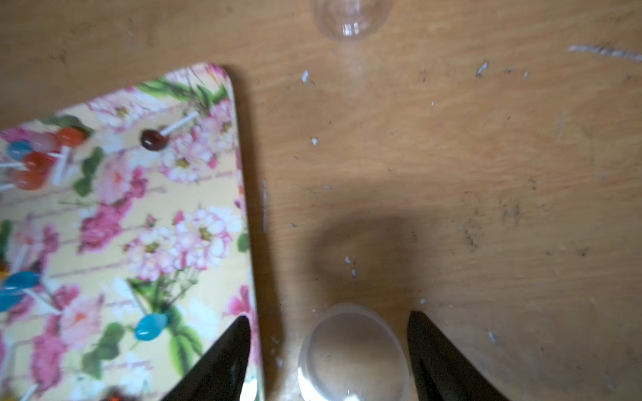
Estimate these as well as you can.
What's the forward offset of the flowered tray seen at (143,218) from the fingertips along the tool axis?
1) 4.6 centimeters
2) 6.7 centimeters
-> 2
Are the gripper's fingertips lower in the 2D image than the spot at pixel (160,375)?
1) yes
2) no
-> 2
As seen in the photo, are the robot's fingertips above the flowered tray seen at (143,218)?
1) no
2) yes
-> 1
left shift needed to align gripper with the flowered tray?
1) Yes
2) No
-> 1
